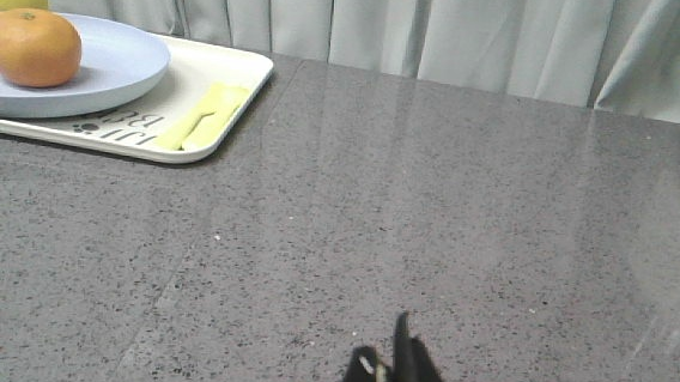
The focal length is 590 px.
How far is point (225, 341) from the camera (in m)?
0.32
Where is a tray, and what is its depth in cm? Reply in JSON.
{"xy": [126, 131], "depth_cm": 48.9}
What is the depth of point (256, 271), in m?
0.37
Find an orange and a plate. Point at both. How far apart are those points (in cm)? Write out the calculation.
Orange: at (41, 44), depth ≈ 48.7 cm
Plate: at (126, 59), depth ≈ 62.3 cm
Gap in the image plane ≈ 2.9 cm
Depth gap = 62.3 - 48.7 = 13.6 cm
Total distance = sqrt(gap in the image plane^2 + depth gap^2) = sqrt(2.9^2 + 13.6^2) = 13.9 cm
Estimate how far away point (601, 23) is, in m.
0.69
